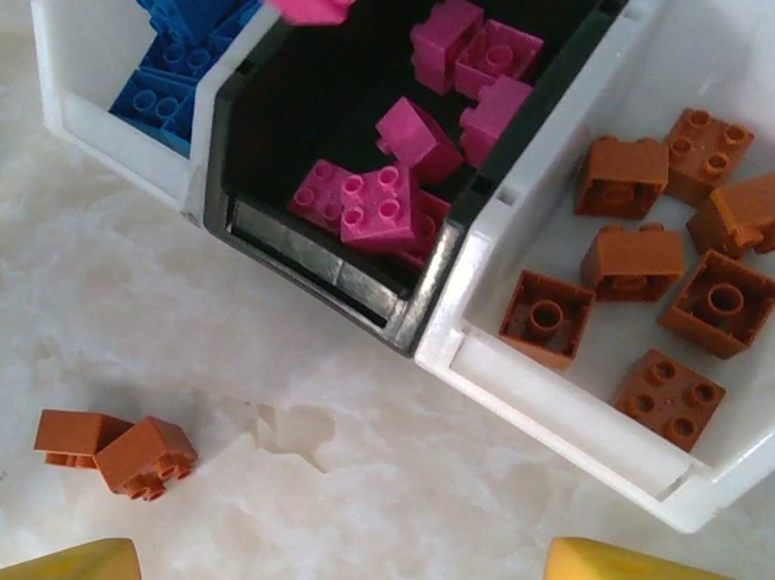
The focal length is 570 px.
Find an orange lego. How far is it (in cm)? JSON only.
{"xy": [625, 173], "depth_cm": 23.8}
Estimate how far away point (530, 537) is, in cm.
23.7
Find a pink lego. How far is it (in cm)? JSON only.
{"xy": [485, 121], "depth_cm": 25.7}
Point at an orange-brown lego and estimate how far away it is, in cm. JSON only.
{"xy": [725, 303], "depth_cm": 23.2}
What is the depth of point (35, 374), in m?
0.302
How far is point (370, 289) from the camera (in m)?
0.237
